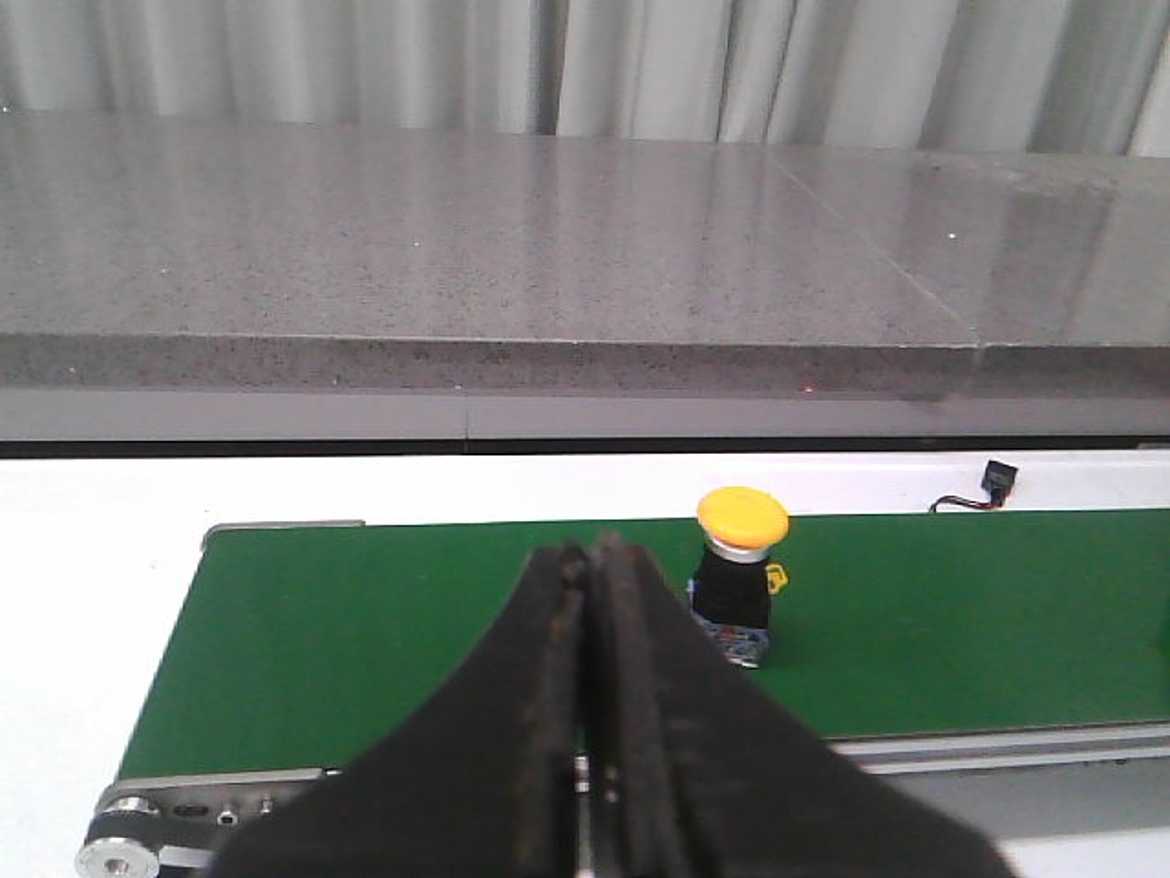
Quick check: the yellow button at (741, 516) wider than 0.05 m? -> No
